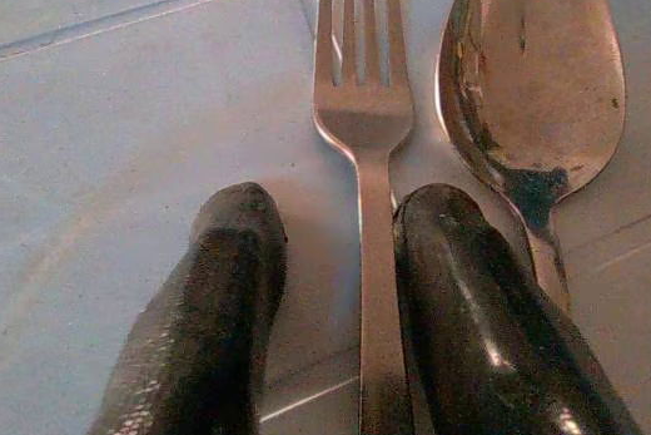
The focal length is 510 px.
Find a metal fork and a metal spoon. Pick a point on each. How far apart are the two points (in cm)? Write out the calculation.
Metal fork: at (362, 108), depth ≈ 11.4 cm
Metal spoon: at (531, 58), depth ≈ 10.9 cm
Difference in the image plane ≈ 3.7 cm
Depth difference = 11.4 − 10.9 = 0.5 cm
Straight-line distance = √(difference in the image plane² + depth difference²) = √(3.7² + 0.5²) = 3.7 cm
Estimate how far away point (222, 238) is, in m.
0.082
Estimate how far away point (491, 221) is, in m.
0.100
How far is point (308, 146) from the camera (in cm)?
10.9
